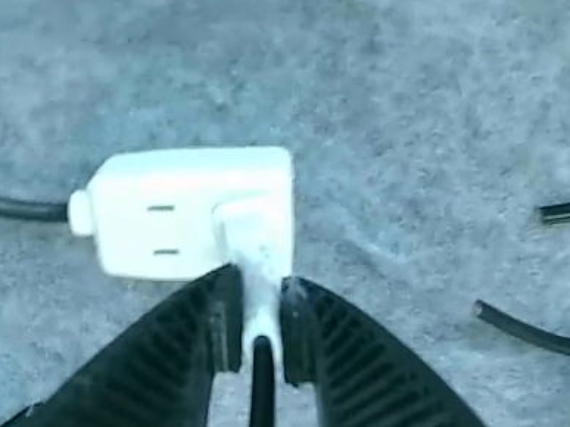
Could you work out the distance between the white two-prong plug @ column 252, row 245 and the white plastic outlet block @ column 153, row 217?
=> approximately 1.3 inches
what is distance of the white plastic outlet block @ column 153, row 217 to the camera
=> approximately 6.6 inches
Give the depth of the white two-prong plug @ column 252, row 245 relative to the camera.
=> approximately 5.9 inches
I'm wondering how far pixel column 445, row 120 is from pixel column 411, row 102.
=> approximately 0.4 inches
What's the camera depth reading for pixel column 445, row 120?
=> approximately 6.7 inches
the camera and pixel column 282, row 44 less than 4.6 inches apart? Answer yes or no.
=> no
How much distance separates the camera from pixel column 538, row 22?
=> approximately 6.2 inches
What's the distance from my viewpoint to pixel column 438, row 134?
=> approximately 6.8 inches
